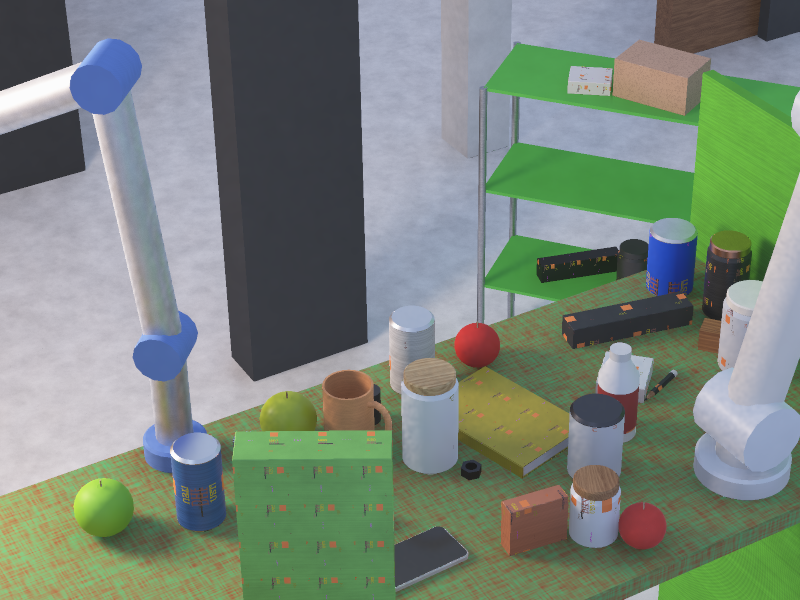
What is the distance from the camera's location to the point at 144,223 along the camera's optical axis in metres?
2.384

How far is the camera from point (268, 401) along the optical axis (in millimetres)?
2607

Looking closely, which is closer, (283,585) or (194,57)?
(283,585)

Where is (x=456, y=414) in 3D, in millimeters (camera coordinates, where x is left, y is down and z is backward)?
(-77, 156, -2538)

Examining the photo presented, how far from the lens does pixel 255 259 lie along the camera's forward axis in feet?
13.549

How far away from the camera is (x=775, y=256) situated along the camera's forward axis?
240.4cm

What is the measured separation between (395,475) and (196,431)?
0.938 ft

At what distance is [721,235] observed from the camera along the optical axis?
9.292 feet

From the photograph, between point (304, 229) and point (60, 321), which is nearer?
point (304, 229)

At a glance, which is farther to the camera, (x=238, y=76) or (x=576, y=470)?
(x=238, y=76)

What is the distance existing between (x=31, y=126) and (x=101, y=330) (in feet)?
2.544

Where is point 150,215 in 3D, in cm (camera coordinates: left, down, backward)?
(32.0, -10.8, -238.6)

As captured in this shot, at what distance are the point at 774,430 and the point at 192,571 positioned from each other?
0.788 meters

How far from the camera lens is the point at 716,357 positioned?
9.166 ft

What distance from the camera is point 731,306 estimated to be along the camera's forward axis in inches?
106.01

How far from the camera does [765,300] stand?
2422mm

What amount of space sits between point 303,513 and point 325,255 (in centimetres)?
207.3
